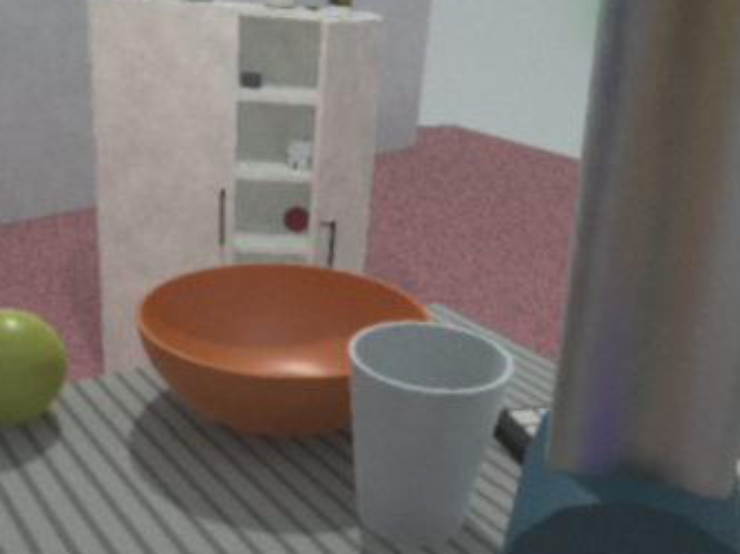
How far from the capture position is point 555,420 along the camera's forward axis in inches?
9.55

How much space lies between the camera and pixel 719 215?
19.8 centimetres

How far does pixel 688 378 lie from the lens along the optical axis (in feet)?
0.70

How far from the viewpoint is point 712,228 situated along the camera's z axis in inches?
7.85

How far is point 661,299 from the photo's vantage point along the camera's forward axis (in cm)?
20.8

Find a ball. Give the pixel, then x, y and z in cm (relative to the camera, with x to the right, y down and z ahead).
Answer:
(3, 367), at (-19.8, 4.9, 44.2)

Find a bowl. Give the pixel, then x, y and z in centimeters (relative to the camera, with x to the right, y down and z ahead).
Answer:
(266, 336), at (-7.3, 4.2, 58.2)

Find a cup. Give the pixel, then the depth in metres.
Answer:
(423, 429), 0.372 metres

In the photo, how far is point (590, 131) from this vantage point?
21.7 centimetres

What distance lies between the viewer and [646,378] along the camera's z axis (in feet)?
0.70
